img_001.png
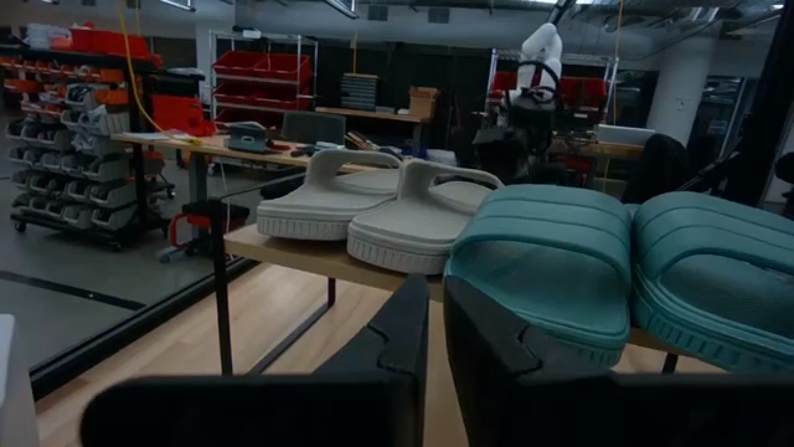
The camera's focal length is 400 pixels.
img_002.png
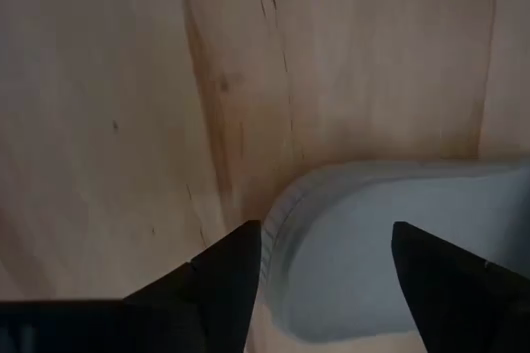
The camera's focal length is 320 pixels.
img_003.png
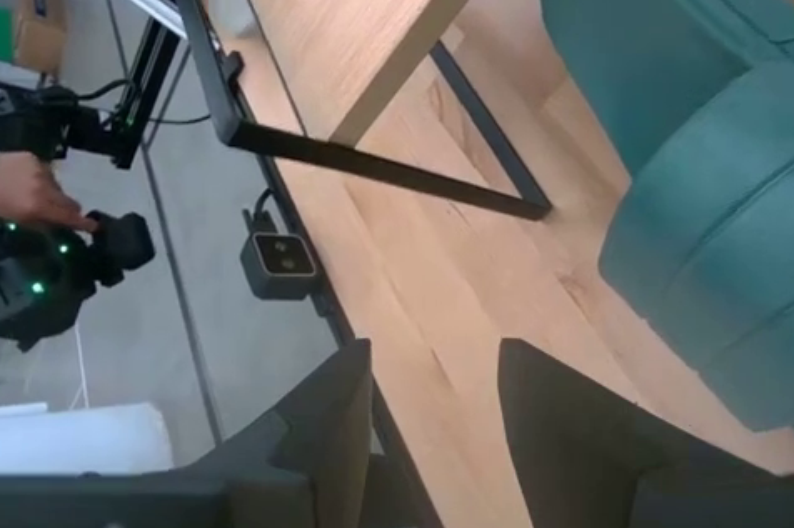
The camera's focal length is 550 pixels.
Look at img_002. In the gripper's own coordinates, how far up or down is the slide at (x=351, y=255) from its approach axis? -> 3.0 centimetres down
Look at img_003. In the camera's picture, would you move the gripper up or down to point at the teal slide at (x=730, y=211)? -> Up
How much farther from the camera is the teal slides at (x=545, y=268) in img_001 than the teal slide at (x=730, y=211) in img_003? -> 9.4 centimetres
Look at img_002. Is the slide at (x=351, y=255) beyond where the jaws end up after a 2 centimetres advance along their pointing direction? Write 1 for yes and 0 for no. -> 1
